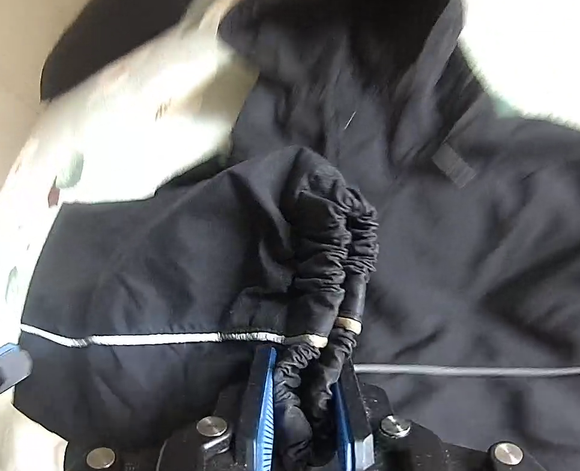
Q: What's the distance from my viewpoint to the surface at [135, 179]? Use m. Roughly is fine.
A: 0.51 m
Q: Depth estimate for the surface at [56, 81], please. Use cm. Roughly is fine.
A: 84 cm
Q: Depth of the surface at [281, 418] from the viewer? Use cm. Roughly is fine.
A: 10 cm
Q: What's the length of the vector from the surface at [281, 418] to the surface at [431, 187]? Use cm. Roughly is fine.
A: 22 cm
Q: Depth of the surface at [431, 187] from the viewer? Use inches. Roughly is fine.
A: 11 in
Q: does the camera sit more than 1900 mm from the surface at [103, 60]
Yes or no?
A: no
